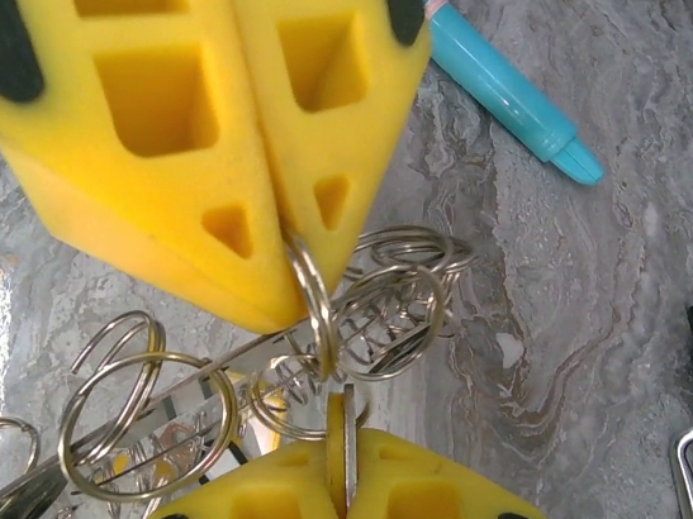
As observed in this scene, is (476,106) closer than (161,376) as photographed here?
No

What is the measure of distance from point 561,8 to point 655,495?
0.414m

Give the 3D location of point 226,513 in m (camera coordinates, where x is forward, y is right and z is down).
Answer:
(0.065, -0.016, 0.034)

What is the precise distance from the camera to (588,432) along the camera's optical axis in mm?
291

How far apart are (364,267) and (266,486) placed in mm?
223

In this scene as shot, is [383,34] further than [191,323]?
No

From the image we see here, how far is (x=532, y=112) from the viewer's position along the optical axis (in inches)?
13.72

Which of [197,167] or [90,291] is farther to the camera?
[90,291]

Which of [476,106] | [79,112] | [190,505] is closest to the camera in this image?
[79,112]

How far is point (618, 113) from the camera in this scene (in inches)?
16.72

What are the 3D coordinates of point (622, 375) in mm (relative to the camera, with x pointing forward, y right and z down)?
(315, 176, 74)

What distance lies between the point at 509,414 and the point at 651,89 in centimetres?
35.0

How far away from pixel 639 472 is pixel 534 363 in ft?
0.286

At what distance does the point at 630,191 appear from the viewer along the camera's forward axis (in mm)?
388

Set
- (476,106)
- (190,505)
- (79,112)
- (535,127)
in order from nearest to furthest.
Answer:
1. (79,112)
2. (190,505)
3. (535,127)
4. (476,106)

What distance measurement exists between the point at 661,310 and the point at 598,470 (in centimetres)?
13.1

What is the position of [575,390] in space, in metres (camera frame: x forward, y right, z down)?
(0.300, 0.140, 0.080)

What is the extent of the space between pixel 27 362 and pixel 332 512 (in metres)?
0.216

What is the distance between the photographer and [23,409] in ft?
0.703

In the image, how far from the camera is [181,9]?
0.050 m

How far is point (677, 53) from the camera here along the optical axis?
1.610 ft

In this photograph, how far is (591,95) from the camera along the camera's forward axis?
0.424m

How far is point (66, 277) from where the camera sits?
0.795 ft
